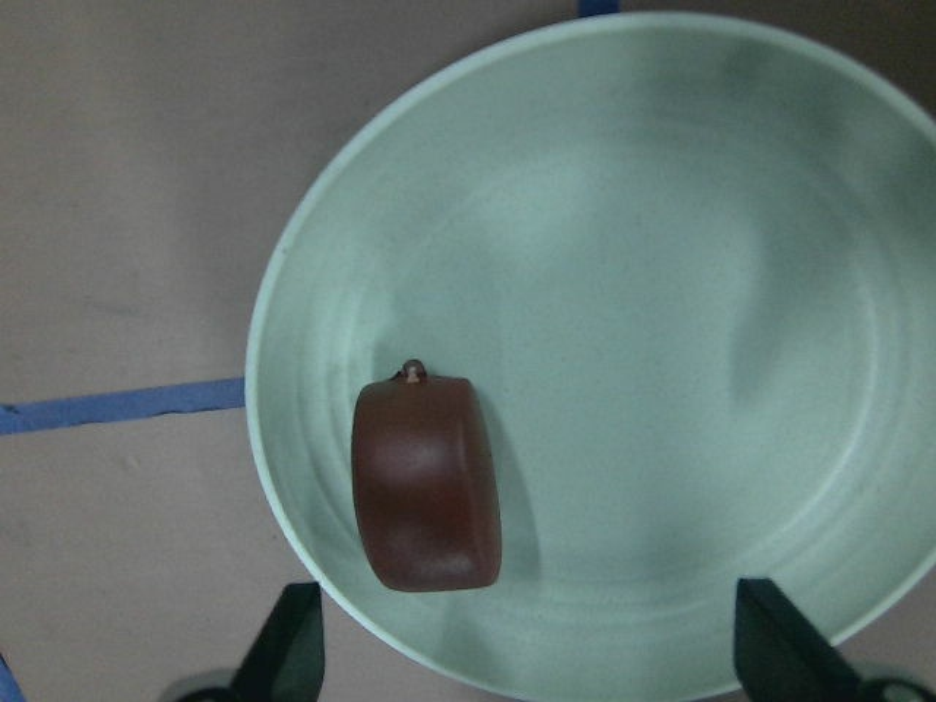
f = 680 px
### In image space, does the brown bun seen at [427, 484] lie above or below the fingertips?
above

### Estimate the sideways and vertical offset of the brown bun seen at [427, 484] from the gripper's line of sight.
left 0.9 inches, up 0.9 inches

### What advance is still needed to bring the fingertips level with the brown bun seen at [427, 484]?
0.5 inches

